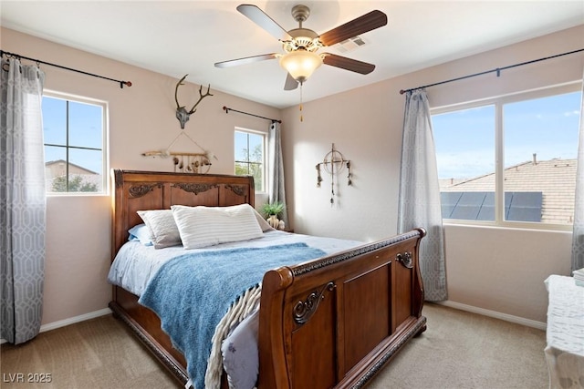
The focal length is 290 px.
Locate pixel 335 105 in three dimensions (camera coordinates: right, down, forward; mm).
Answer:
(597, -1232, 3959)

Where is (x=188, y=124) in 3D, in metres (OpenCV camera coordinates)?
(-1.26, -0.85, 3.50)

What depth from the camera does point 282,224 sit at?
3953 mm

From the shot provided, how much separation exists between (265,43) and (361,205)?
7.24ft

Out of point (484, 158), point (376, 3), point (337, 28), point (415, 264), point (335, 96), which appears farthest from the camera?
point (335, 96)

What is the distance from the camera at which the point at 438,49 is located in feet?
9.07

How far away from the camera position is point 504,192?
282 centimetres

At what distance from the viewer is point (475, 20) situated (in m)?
2.29

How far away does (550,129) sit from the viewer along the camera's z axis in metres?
2.62

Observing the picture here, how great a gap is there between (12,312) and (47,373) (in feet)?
2.22

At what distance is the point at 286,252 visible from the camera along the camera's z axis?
2.22 m

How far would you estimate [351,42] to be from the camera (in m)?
2.38

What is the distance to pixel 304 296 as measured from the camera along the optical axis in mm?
1357

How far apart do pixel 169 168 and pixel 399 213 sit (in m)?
2.69

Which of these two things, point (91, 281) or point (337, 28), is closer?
point (337, 28)

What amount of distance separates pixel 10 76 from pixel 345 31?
102 inches

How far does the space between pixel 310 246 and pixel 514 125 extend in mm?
2301

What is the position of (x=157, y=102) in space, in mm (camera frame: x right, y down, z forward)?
(-1511, -1035, 3227)

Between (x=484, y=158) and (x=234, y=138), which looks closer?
(x=484, y=158)

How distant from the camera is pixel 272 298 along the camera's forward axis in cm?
117

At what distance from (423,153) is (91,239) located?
347cm

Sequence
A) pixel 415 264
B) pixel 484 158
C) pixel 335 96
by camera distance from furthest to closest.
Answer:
pixel 335 96
pixel 484 158
pixel 415 264

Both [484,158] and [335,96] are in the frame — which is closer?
[484,158]
